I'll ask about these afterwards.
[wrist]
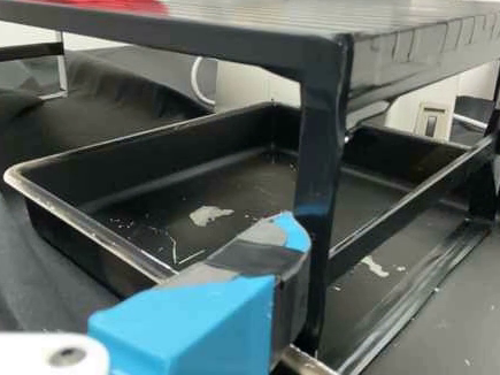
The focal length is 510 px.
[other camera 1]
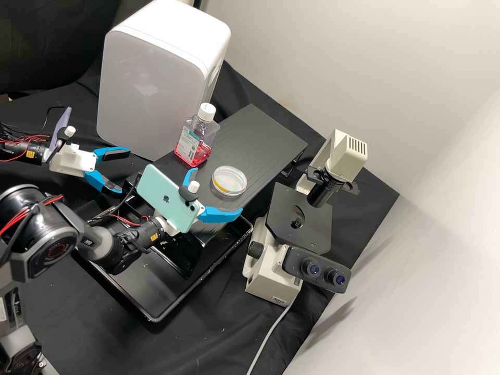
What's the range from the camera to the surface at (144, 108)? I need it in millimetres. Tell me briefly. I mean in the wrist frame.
Looks like 629mm.
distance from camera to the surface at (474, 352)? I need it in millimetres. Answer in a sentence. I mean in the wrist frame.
The surface at (474, 352) sits about 262mm away.
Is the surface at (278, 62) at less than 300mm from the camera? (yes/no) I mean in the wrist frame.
yes
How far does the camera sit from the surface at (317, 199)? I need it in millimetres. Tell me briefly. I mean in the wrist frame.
Depth: 164mm.
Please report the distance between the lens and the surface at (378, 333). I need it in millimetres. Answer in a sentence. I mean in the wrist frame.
It's 265mm away.
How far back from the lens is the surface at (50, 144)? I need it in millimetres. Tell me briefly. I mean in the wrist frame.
Somewhere near 511mm.
